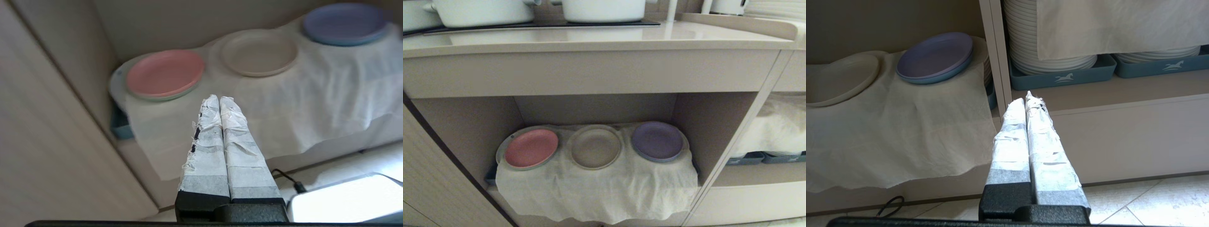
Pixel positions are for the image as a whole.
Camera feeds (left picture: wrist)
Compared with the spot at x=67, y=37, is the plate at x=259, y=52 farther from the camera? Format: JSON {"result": true}
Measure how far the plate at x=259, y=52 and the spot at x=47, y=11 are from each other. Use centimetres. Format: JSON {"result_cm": 47.1}
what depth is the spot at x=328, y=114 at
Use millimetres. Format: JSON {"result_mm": 534}
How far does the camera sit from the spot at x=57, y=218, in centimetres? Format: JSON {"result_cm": 57.2}
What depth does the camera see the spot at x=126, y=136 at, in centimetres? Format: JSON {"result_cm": 47.0}
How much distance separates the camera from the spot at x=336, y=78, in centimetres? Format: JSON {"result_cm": 50.3}
